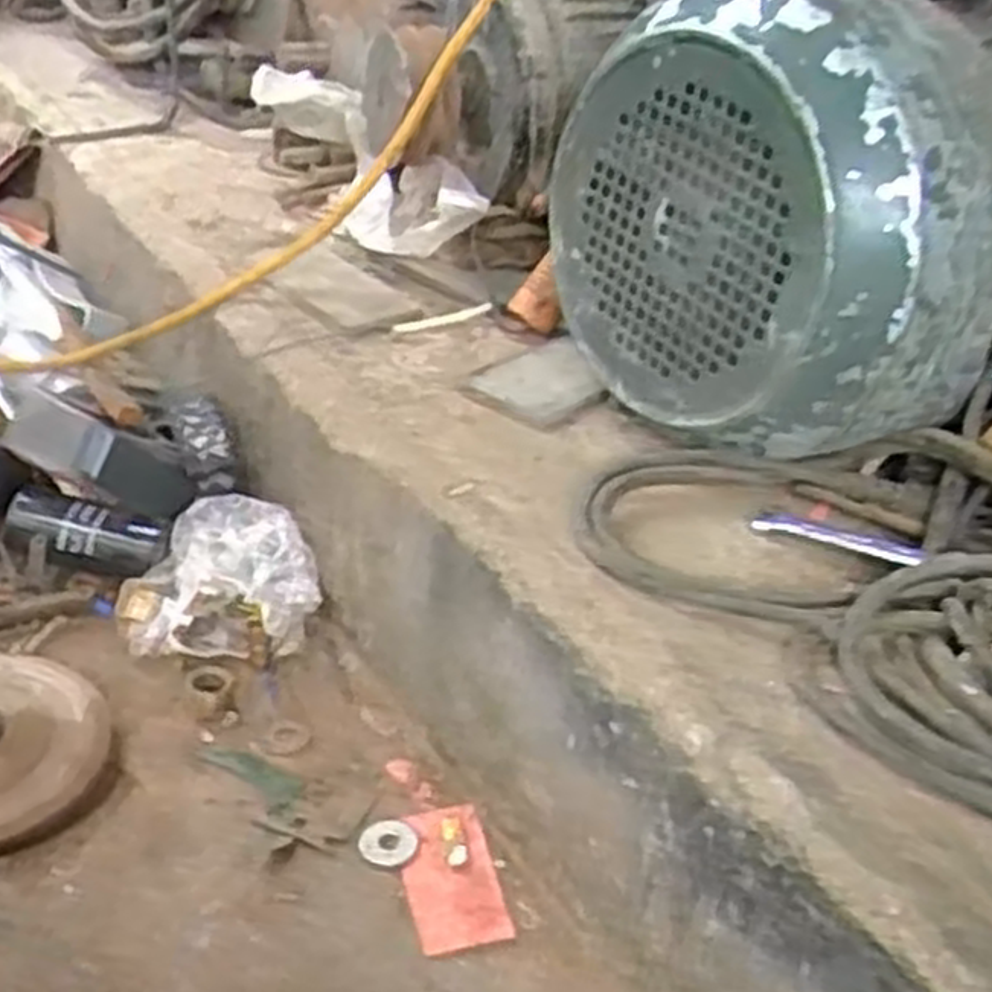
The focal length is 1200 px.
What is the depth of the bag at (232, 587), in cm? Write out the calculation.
Endpoints: (116, 600), (323, 600)
Real size ≈ 13.0 cm
Size in pixels = 323 - 116 = 207 px
Distance = focal length * real size / size in pixels = 1200 * 13.0 / 207 = 75.4 cm
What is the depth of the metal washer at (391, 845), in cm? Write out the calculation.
Endpoints: (356, 846), (418, 846)
Real size ≈ 3.3 cm
Size in pixels = 418 - 356 = 62 px
Distance = focal length * real size / size in pixels = 1200 * 3.3 / 62 = 63.9 cm
